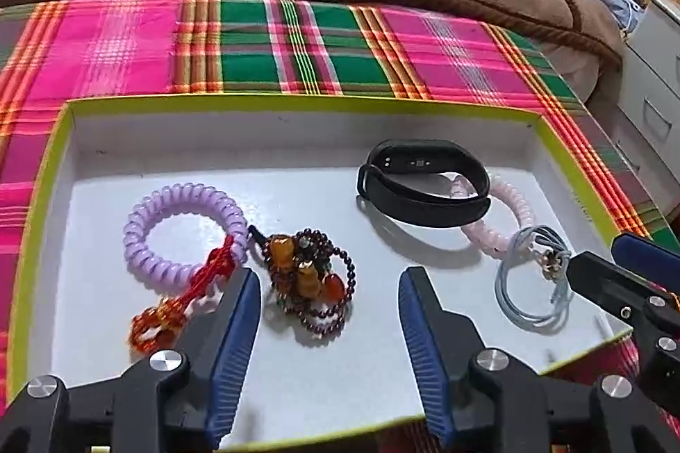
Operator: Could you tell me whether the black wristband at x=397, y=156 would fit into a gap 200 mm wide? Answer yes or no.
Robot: Yes
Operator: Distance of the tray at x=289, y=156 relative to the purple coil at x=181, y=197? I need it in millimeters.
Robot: ~62 mm
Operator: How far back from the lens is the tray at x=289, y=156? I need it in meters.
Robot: 0.223 m from the camera.
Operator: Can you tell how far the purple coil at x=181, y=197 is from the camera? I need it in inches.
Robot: The depth is 7.3 in.
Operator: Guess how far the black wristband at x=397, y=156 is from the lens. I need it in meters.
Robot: That's 0.222 m.
